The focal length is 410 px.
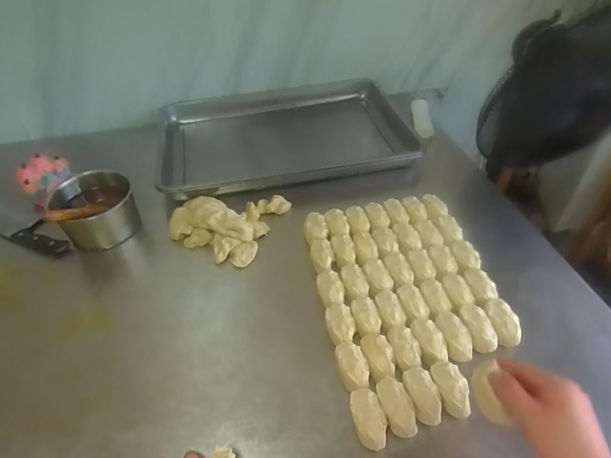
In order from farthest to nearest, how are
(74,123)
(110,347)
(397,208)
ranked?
(74,123) > (397,208) > (110,347)

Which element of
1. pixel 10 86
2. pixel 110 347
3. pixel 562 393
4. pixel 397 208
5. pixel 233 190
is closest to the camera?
pixel 562 393

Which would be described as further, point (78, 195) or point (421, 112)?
point (421, 112)

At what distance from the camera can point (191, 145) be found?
1.208m

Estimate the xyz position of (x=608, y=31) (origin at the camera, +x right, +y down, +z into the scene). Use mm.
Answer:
(521, -341, 710)

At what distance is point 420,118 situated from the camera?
1123 mm

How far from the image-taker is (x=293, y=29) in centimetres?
106.1

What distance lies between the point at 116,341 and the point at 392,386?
48.7 cm

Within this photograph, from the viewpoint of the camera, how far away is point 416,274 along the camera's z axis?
0.704 meters

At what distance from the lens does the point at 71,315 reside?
79.7 cm

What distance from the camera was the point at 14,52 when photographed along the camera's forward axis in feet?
3.283

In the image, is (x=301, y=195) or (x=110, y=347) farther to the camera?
(x=301, y=195)

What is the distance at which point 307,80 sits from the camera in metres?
1.166

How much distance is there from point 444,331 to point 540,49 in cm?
57.5

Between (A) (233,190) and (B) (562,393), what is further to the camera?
(A) (233,190)

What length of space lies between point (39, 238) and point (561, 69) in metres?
1.107

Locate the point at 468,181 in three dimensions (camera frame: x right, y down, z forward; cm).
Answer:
(40.4, -11.7, 102.2)

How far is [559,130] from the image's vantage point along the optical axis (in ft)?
2.867

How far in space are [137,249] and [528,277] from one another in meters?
0.771

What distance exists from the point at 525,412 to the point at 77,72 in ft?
3.969

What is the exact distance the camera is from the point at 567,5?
113.8 centimetres

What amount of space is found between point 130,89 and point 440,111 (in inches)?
37.83

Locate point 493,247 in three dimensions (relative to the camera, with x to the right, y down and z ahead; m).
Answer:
(0.367, 0.036, 0.803)
